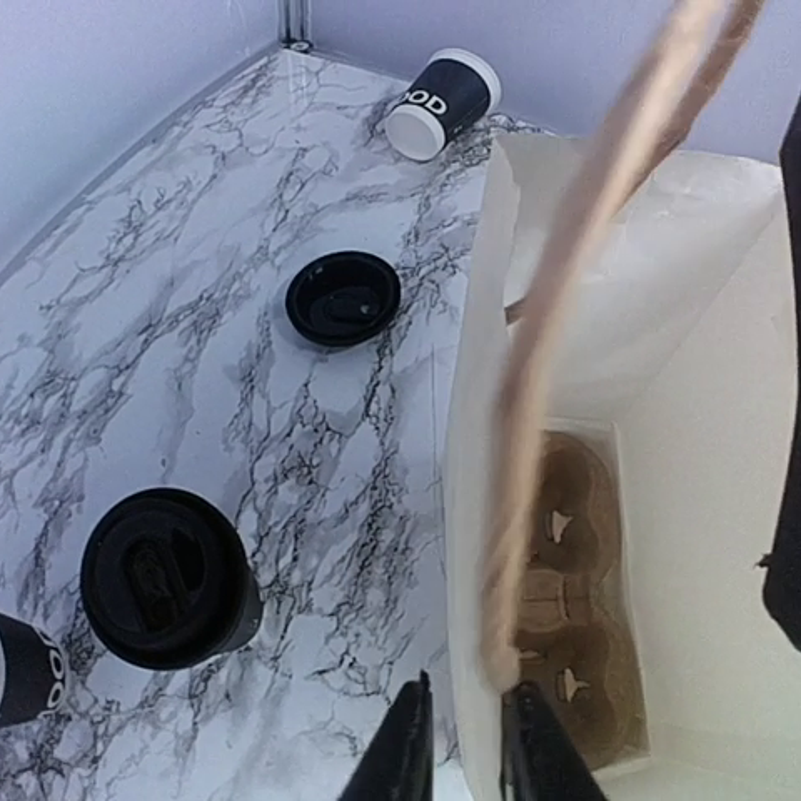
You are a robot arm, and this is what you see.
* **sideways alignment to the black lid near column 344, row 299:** 4 inches left
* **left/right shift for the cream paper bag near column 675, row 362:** 4 inches right
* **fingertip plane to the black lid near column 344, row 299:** 15 inches
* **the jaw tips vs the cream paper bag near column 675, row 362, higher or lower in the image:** lower
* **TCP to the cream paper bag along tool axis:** 9 inches
